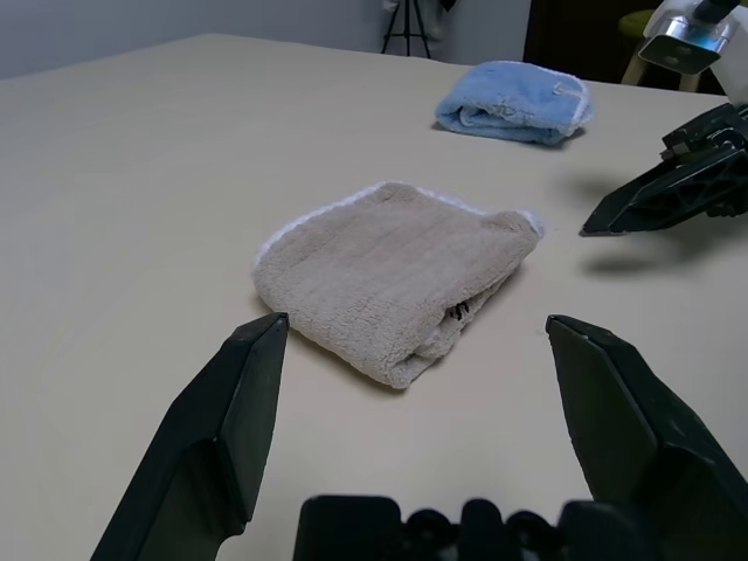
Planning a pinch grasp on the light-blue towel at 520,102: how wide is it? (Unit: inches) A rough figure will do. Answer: about 6 inches
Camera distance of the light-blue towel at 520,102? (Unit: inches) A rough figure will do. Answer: about 20 inches
